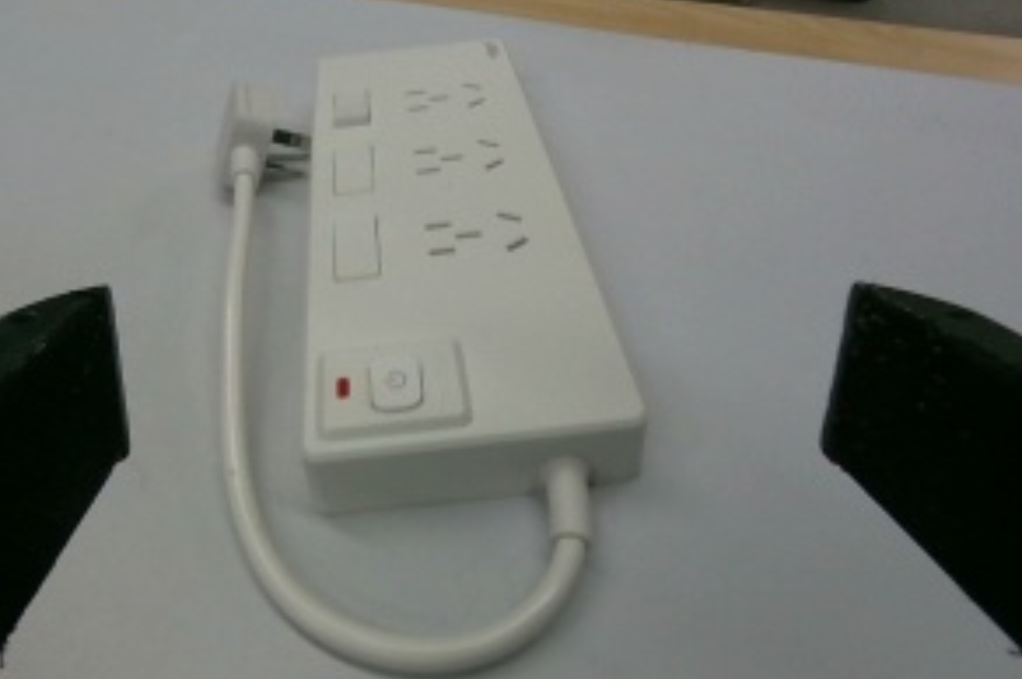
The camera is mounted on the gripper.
Input: Tell me how wide the white power strip at [470, 376] is. Use centimetres.
Output: 8.3
Input: between the white power strip at [470, 376] and the plug at [264, 148] which is further from camera
Output: plug
